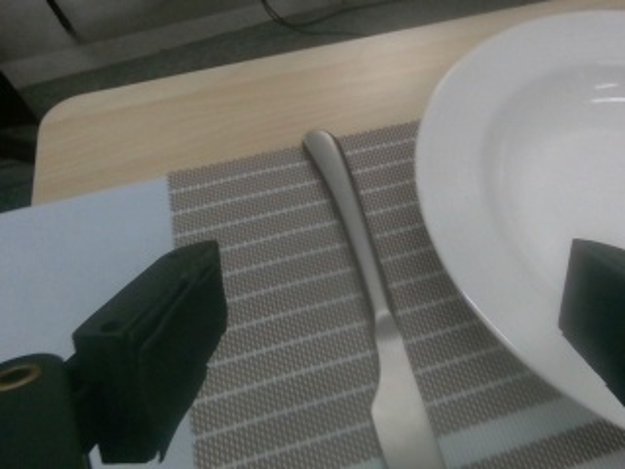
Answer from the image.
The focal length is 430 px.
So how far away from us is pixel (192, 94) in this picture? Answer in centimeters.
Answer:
Approximately 27.7 cm
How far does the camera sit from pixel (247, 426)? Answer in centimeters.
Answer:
Approximately 16.2 cm
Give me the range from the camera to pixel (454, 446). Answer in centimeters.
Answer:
Approximately 15.1 cm
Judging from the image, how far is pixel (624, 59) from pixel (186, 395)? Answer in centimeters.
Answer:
Approximately 24.4 cm
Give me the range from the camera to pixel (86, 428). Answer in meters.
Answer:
Approximately 0.066 m
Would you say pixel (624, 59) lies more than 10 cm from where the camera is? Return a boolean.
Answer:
True
